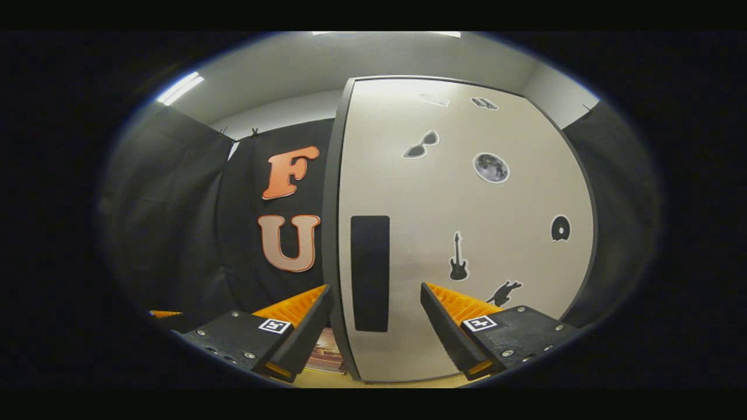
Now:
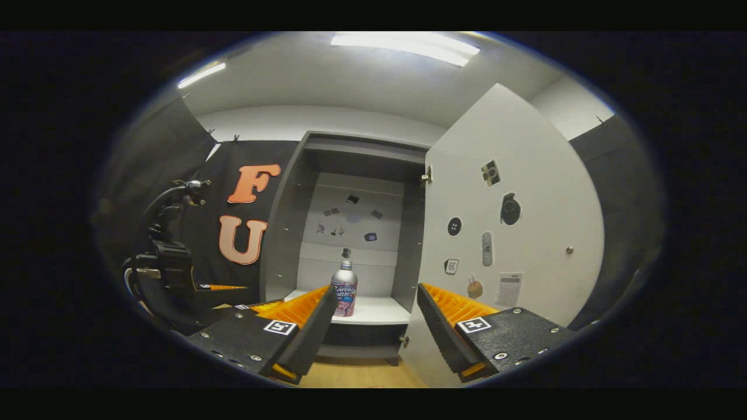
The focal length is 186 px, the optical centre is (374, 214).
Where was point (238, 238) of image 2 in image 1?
[285, 241]
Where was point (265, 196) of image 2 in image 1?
[307, 183]
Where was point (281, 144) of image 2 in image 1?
[312, 125]
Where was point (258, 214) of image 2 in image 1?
[304, 208]
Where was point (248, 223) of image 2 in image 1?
[294, 220]
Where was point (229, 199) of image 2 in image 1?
[263, 196]
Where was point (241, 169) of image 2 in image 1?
[271, 160]
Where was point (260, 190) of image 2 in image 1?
[300, 178]
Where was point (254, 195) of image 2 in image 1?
[293, 185]
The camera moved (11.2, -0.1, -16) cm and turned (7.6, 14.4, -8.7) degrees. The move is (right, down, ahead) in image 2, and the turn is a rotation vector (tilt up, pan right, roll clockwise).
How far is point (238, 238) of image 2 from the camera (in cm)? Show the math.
Same point in image 1: (285, 241)
Lens distortion: too large to triangulate
Depth ≈ 79.4 cm
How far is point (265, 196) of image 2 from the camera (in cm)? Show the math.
Same point in image 1: (307, 183)
Lens distortion: too large to triangulate
Depth ≈ 88.8 cm
